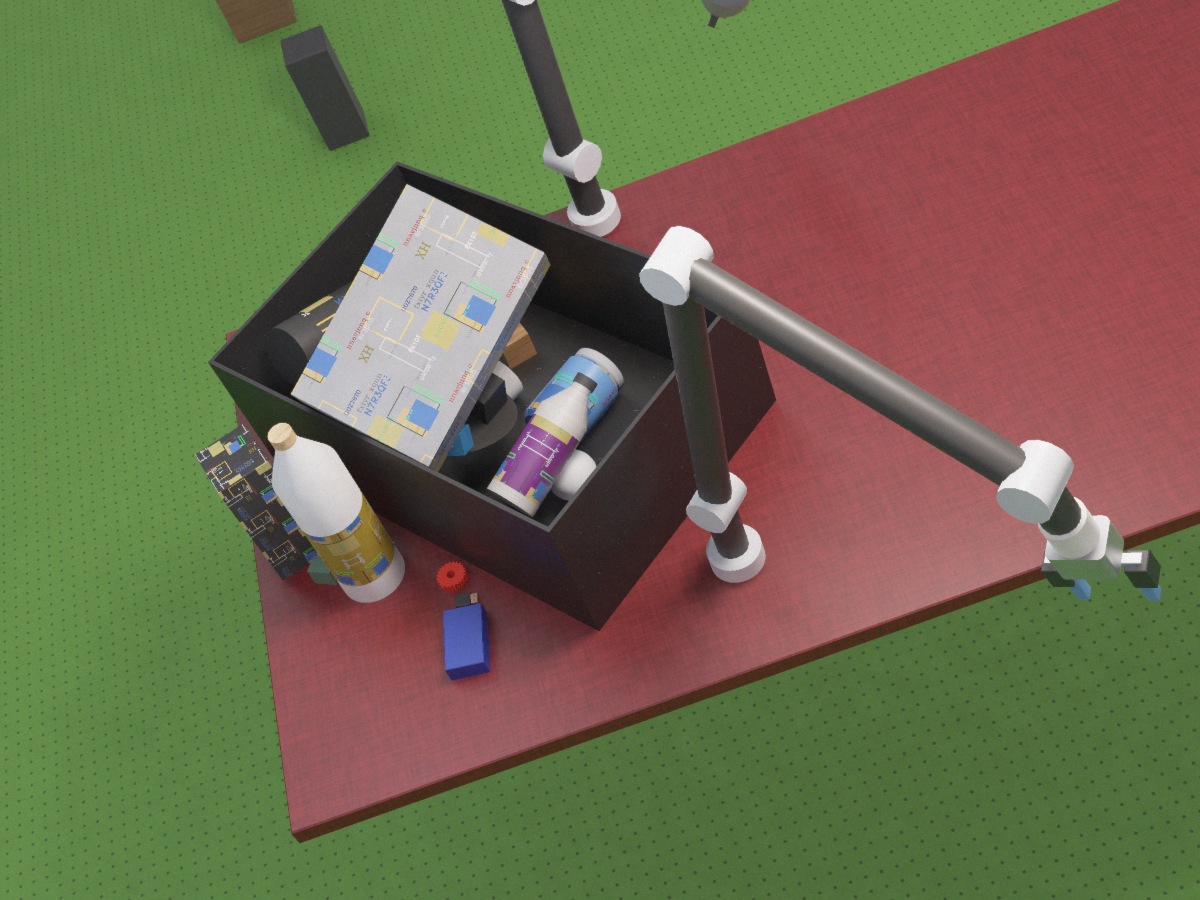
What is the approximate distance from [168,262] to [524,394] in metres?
2.045

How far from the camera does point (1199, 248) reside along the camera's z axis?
7.461 feet

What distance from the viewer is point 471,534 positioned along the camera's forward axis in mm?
2181

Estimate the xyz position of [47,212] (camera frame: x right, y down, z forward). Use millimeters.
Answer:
(-1407, -605, 4454)

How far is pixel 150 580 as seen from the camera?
3.611 meters

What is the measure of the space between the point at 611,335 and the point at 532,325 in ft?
0.412

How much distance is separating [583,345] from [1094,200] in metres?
0.724

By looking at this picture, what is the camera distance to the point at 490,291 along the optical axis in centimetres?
216.4

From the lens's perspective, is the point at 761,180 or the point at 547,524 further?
the point at 761,180

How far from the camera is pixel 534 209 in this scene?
398.0cm

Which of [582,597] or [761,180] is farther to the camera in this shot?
[761,180]

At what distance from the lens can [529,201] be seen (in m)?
4.001

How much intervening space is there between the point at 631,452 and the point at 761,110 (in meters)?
2.084

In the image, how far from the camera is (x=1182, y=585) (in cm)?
298.5

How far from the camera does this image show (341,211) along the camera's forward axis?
4154 mm

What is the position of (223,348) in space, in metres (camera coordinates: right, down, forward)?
(-0.500, -0.135, 2.324)

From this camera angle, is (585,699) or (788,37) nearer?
(585,699)
